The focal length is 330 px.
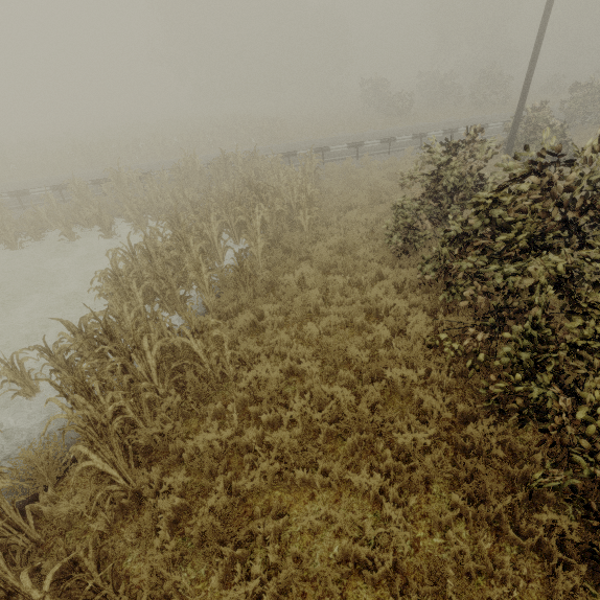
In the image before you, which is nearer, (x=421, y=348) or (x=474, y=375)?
(x=474, y=375)

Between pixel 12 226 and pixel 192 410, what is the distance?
13.4 meters

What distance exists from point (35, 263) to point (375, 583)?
15980 mm

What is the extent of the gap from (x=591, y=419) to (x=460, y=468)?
204cm

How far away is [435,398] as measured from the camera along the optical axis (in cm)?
554

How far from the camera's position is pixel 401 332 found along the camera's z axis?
7025 mm

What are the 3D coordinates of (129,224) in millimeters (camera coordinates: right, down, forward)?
(-7635, -3426, 15182)

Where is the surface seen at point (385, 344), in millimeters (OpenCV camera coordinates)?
(1757, 899, 6825)

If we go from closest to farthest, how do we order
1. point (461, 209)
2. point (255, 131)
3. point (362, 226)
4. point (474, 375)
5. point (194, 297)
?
point (474, 375), point (461, 209), point (194, 297), point (362, 226), point (255, 131)

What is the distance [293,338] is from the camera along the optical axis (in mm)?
7396

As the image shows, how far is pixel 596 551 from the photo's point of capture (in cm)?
332

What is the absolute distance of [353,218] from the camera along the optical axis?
37.0ft

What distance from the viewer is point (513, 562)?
3852 mm

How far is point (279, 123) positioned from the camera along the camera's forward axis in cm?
2749

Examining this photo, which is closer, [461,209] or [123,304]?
[123,304]

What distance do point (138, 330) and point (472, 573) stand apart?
558 cm

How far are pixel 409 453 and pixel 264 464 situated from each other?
2.16 m

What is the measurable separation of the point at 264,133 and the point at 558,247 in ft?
85.8

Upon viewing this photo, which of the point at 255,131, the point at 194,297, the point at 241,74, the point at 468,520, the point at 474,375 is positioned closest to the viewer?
the point at 468,520

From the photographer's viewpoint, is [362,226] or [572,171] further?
[362,226]

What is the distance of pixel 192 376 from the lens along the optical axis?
237 inches

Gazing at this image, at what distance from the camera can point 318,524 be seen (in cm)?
417
